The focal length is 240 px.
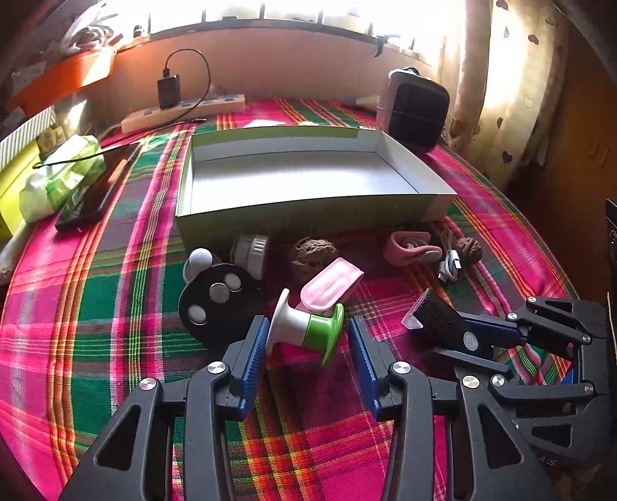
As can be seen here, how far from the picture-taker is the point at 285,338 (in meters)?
0.10

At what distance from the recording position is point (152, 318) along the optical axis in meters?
0.12

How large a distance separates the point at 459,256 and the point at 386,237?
0.221 feet

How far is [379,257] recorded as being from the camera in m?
0.17

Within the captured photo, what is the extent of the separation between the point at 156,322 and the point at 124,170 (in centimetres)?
22.5

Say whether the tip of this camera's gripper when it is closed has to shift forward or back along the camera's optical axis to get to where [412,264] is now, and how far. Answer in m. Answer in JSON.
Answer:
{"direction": "forward", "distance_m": 0.045}

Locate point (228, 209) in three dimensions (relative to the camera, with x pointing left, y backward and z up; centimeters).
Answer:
(4.6, -13.1, 3.1)

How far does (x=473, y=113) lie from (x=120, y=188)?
67.5 centimetres

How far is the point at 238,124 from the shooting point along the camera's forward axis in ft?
1.04

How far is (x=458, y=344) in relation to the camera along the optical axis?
0.11m

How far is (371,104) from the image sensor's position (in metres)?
0.47

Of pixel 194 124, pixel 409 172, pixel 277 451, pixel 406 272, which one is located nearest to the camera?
pixel 277 451

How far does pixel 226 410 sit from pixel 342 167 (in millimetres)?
256

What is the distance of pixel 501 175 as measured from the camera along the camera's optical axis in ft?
2.16

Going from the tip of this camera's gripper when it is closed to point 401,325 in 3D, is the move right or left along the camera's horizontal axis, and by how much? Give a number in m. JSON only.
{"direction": "right", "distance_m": 0.060}

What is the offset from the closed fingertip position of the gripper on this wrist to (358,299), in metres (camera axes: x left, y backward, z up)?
(-0.032, -0.019, 0.011)

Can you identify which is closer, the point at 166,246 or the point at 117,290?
the point at 117,290

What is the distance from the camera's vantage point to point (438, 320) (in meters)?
0.12

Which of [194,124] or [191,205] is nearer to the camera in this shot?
[191,205]

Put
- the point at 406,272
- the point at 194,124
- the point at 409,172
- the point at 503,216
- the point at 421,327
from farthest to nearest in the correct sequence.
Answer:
the point at 194,124, the point at 503,216, the point at 409,172, the point at 406,272, the point at 421,327

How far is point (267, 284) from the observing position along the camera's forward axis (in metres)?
0.15

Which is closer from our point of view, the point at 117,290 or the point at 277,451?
the point at 277,451

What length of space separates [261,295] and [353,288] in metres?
0.05

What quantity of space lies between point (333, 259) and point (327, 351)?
58 mm

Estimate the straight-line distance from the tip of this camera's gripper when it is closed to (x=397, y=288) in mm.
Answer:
71

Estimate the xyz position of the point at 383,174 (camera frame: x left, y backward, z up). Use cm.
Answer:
(-8.9, -26.0, 10.4)

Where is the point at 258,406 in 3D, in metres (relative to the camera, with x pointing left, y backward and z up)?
(0.025, -0.100, -0.072)
